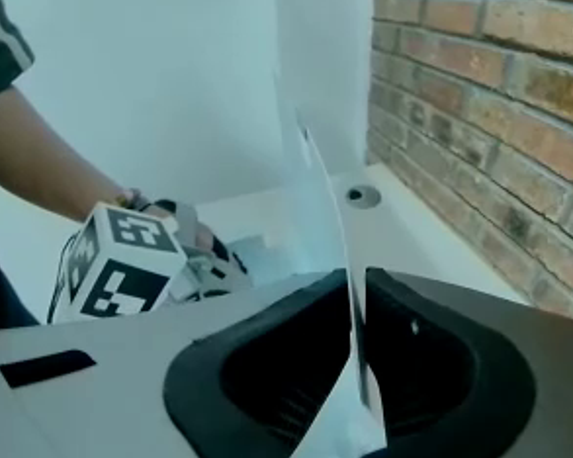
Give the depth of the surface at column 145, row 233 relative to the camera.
22.6 cm
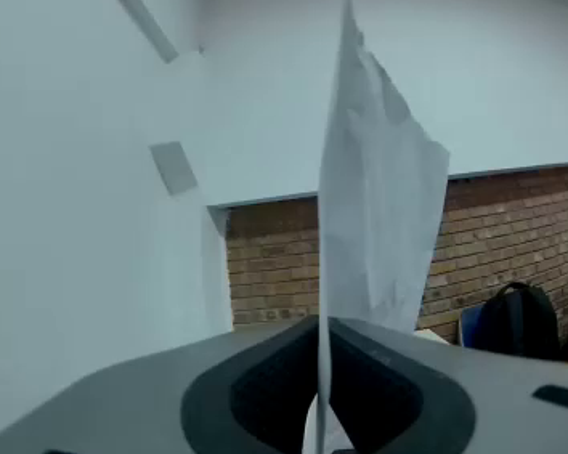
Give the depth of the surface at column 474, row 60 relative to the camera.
89.3 cm
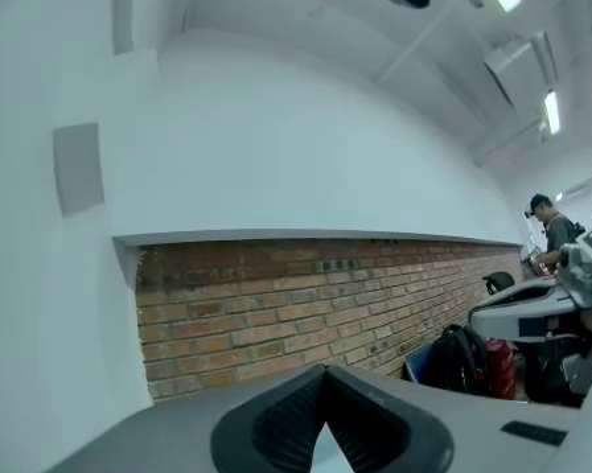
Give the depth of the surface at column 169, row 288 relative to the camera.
60.3 cm
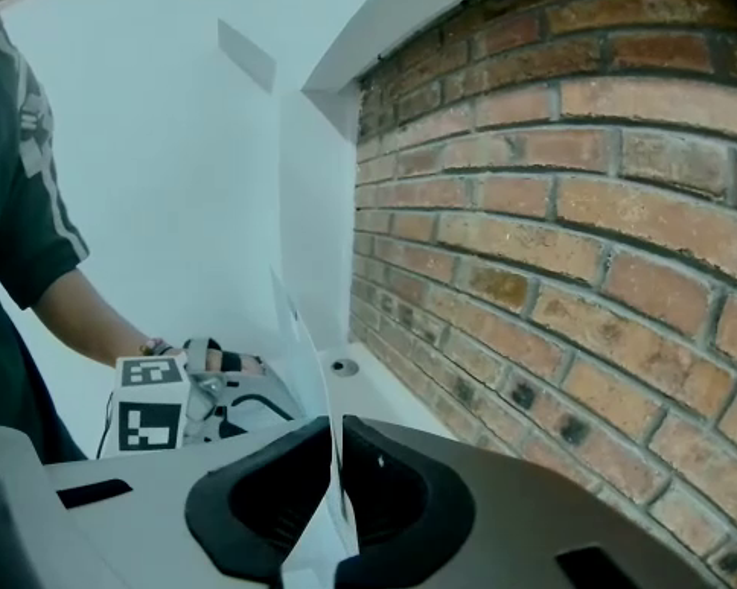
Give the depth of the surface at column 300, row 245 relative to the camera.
57.7 cm
